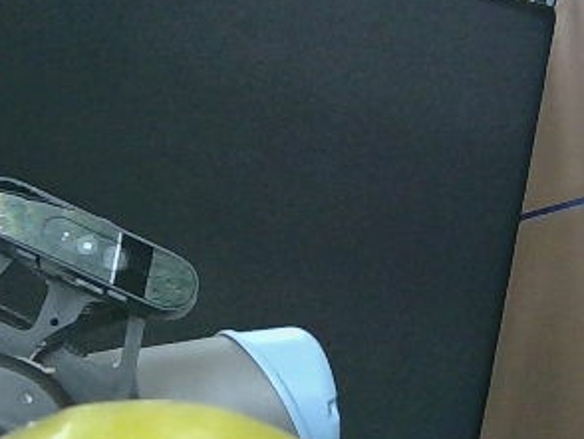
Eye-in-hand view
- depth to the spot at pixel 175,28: 1.41 metres
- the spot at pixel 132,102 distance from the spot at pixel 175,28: 0.13 metres
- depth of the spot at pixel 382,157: 1.42 metres
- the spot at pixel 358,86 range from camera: 1.42 metres
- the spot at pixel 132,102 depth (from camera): 1.39 metres
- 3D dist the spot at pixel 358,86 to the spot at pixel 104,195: 0.42 metres
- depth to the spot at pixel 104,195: 1.38 metres
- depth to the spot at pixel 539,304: 1.24 metres
